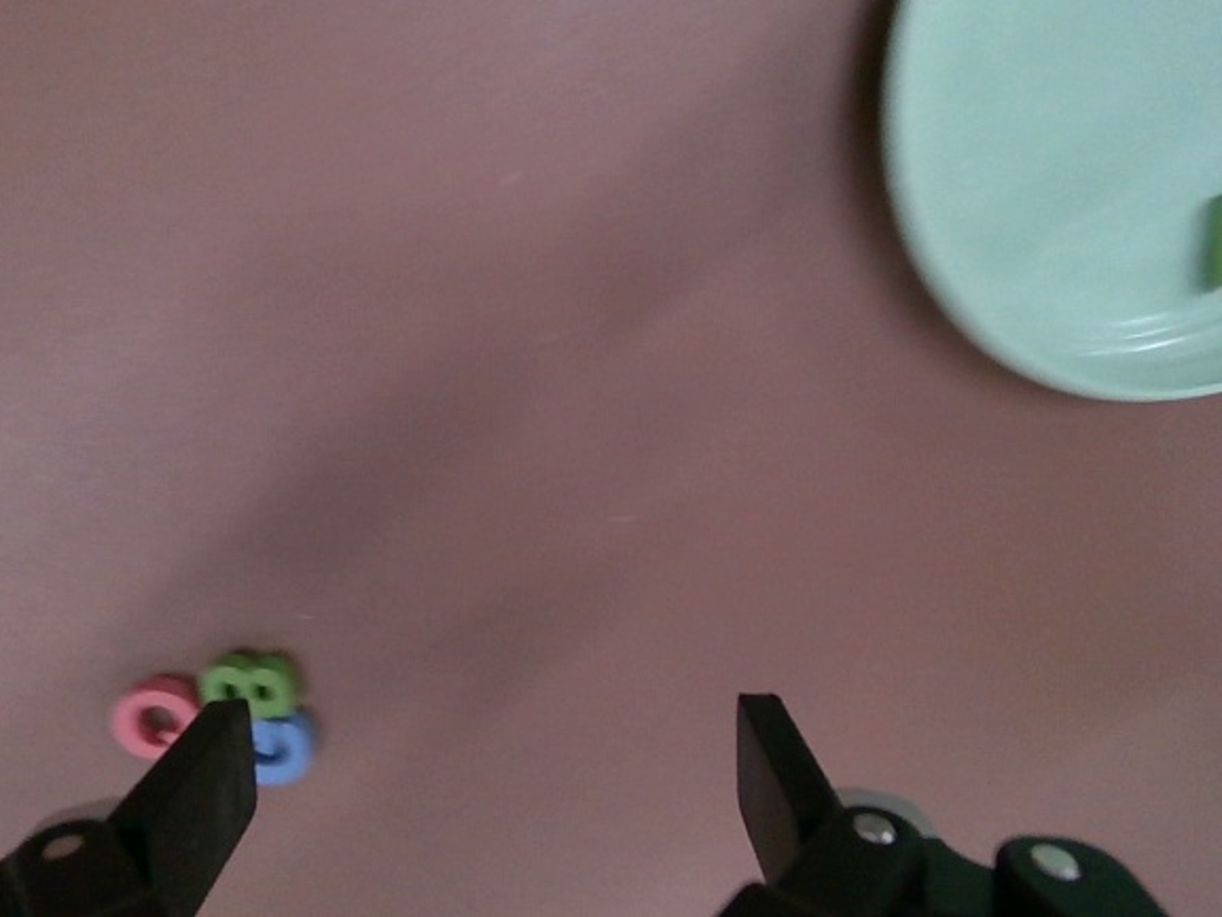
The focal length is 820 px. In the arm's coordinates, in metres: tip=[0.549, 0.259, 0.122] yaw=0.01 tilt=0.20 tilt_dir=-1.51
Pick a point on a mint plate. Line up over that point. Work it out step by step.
Mint plate: pixel (1053, 178)
Spot straight below the gripper: (509, 468)
Offset right in the image ≈ 0.176 m
Offset up in the image ≈ 0.095 m
Image right, in the arm's axes = (cos(yaw), sin(yaw)) = (cos(0.01), sin(0.01)) = (1.000, 0.010)
Image up, in the arm's axes = (-sin(yaw), cos(yaw)) = (-0.010, 1.000)
Move = offset right × image right + offset up × image up = 0.176 × (1.000, 0.010) + 0.095 × (-0.010, 1.000) = (0.175, 0.097) m
Goal = tip + move = (0.549, 0.259) + (0.175, 0.097) = (0.724, 0.356) m
Length of the move = √(0.175² + 0.097²) = 0.200 m
Already lined up (within 0.02 m)? 0.200 ≥ 0.02, so no
